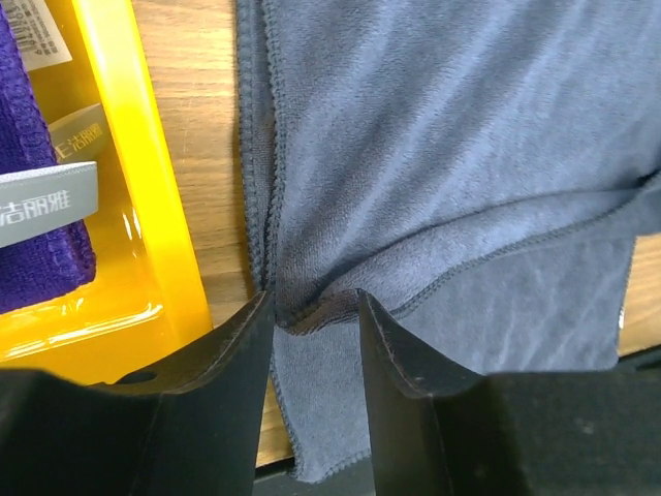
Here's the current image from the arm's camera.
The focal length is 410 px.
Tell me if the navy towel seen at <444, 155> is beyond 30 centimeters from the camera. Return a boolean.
false
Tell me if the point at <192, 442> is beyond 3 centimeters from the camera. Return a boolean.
true
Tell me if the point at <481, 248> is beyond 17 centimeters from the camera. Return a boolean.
true
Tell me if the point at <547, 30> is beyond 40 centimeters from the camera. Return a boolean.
false
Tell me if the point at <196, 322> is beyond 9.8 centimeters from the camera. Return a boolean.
true
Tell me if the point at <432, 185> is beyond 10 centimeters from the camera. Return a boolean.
true
